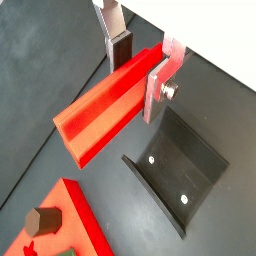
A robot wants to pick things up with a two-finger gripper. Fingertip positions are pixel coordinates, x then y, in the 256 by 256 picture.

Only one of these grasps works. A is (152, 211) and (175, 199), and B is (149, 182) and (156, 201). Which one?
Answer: A

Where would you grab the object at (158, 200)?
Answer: [[148, 202], [160, 185]]

